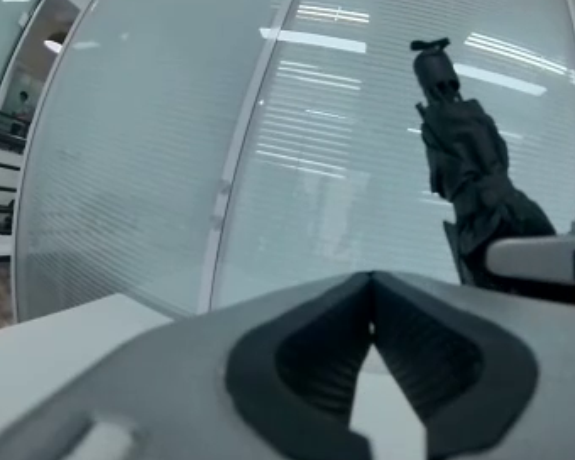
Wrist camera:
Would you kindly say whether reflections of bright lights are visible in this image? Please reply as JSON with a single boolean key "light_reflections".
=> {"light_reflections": true}
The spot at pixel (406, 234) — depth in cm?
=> 63.0 centimetres
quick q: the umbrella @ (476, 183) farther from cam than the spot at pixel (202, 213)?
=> No
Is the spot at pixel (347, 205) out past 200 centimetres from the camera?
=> No
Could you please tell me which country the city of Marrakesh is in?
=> Marrakesh is in Morocco.
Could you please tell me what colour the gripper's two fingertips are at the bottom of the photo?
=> The gripper's two fingertips are black.
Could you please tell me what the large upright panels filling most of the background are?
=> They are glass partition panels.
